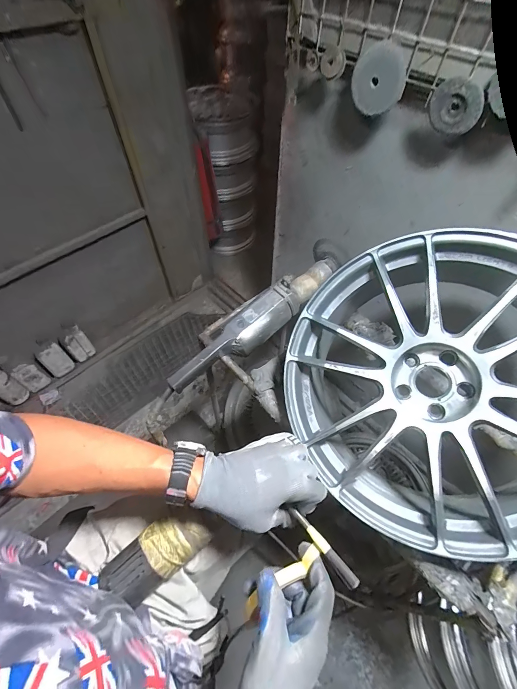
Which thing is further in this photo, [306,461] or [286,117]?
[286,117]

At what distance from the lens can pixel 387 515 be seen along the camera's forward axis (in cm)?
52.3

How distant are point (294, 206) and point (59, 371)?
118.8 cm

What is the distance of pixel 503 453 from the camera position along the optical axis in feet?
3.013

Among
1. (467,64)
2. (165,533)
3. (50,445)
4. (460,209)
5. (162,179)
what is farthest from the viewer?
(162,179)

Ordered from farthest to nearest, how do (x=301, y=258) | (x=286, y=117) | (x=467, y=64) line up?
(x=301, y=258), (x=286, y=117), (x=467, y=64)

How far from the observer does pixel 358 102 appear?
635mm

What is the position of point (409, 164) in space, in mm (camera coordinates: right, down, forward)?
(340, -405, 691)

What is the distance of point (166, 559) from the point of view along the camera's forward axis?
1.243 feet

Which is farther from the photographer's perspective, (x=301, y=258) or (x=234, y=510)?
(x=301, y=258)

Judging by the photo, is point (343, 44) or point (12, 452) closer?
point (12, 452)

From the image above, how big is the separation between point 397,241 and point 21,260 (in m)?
1.161

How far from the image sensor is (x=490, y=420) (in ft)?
1.528

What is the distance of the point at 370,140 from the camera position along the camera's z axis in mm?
736

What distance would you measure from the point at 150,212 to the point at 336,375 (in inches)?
40.42

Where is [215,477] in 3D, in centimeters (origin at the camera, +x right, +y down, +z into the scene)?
(-4.7, 14.8, 34.8)

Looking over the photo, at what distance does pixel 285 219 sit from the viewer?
3.349 feet

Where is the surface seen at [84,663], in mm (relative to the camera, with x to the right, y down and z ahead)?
(-119, 218, 218)

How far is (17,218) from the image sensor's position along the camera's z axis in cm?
102.8

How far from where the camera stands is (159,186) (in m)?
1.249

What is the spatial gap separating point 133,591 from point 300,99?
101.1 cm

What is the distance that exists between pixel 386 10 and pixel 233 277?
1579mm

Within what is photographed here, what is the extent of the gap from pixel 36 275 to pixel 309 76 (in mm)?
1158
